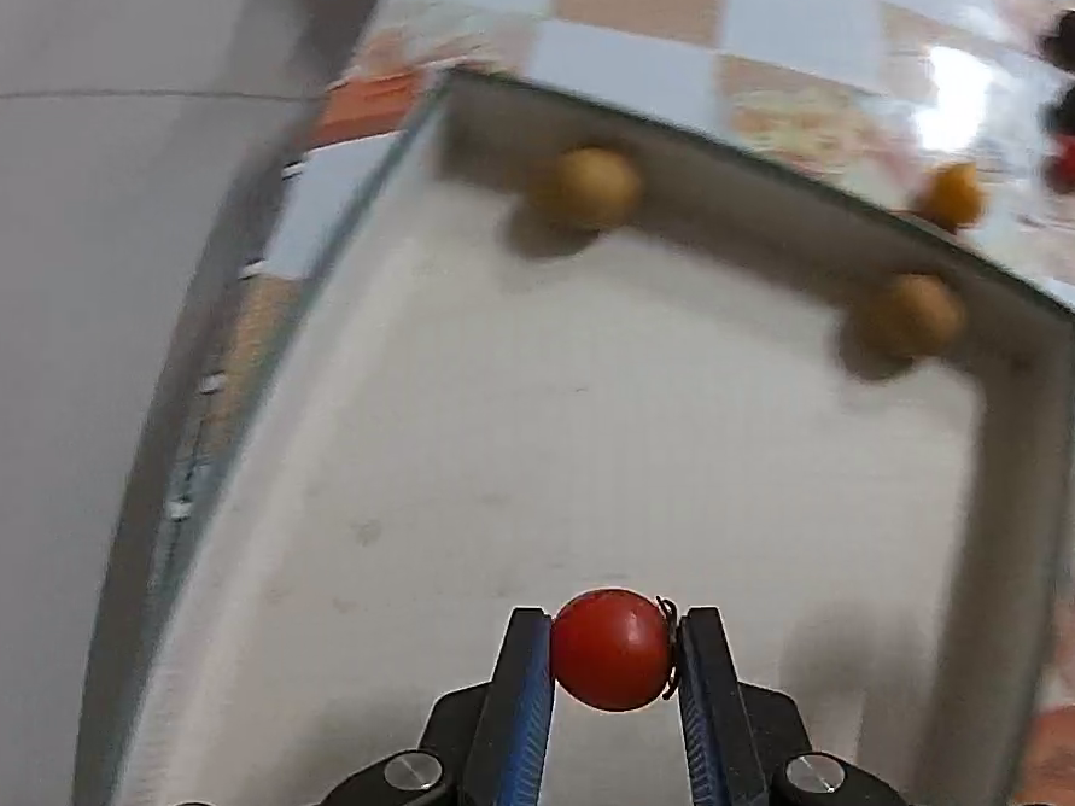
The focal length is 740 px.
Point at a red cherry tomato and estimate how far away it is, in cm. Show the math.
Location: (612, 636)
Edge pixels: (610, 589), (610, 711)
Size in the image = 711 - 589 = 122 px
Real size: about 2.0 cm
Distance = focal length * real size / size in the image = 740 * 2.0 / 122 = 12.1 cm
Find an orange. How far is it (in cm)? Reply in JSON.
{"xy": [947, 200], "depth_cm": 23.2}
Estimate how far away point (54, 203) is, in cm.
81.0
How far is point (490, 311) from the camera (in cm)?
21.2
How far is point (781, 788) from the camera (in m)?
0.08
